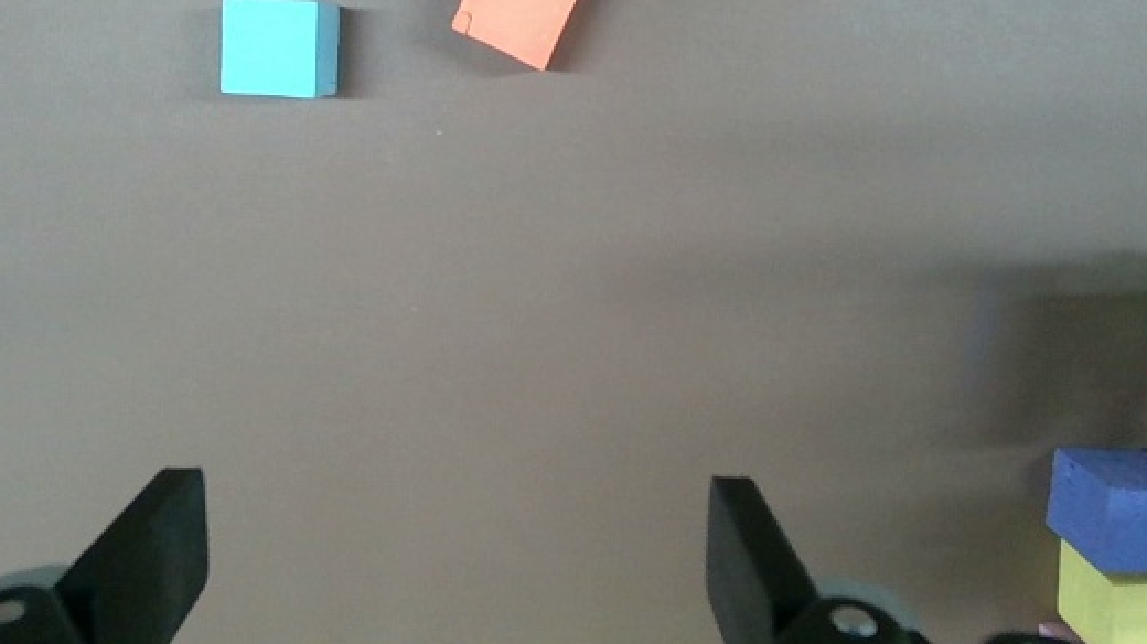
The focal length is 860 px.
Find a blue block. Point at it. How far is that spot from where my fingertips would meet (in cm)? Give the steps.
Where the fingertips would meet: at (458, 520), depth ≈ 16.4 cm
Blue block: at (276, 43), depth ≈ 52.1 cm
Forward = object depth − fingertip depth = 52.1 − 16.4 = 35.7 cm
Right of the fingertips ≈ -13.3 cm
Down from the fingertips ≈ -15.6 cm
Straight-line distance = √(forward² + right² + down²) = √(35.7² + (-13.3)² + (-15.6)²) = 41.2 cm
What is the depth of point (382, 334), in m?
0.613
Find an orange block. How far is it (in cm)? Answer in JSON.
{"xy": [517, 1], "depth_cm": 51.4}
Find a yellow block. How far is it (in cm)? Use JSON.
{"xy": [1139, 618], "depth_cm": 56.8}
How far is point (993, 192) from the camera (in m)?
0.581
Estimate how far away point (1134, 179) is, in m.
0.577
